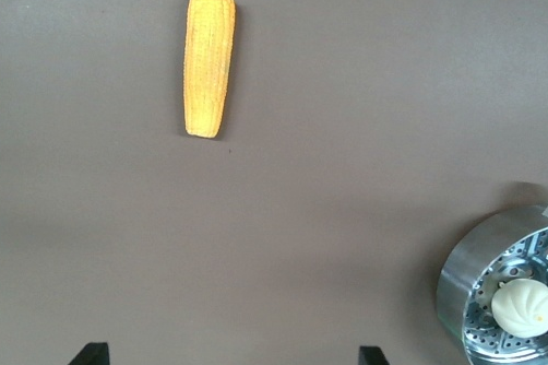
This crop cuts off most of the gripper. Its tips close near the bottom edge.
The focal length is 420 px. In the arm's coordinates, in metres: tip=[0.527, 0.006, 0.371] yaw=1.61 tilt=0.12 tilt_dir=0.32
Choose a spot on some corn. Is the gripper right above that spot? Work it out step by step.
Corn: pixel (211, 8)
Going straight down, the gripper lands at: (243, 180)
Error right in the image ≈ -0.029 m
Error up in the image ≈ 0.191 m
Image right, in the arm's axes = (cos(yaw), sin(yaw)) = (cos(1.61), sin(1.61)) = (-0.039, 0.999)
Image up, in the arm's axes = (-sin(yaw), cos(yaw)) = (-0.999, -0.039)
Move = error right × image right + error up × image up = -0.029 × (-0.039, 0.999) + 0.191 × (-0.999, -0.039) = (-0.190, -0.036) m
Goal = tip + move = (0.527, 0.006) + (-0.190, -0.036) = (0.337, -0.030) m
Length of the move = √((-0.190)² + (-0.036)²) = 0.193 m
Lined up (within 0.02 m)? 0.193 ≥ 0.02, so no
